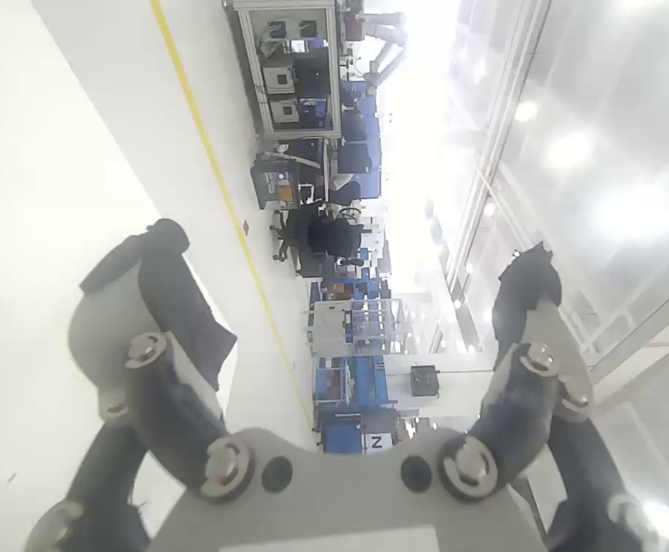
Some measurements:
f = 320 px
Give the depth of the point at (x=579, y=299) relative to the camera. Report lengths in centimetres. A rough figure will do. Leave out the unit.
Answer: 465
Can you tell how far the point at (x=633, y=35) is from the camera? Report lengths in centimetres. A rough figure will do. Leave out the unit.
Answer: 291
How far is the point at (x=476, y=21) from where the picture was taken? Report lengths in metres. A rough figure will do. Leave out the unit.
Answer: 4.86
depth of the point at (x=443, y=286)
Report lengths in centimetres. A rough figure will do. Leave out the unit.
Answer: 688
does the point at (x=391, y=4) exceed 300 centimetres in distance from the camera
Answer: yes
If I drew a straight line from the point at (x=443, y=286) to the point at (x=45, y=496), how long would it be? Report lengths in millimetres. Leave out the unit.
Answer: 7028
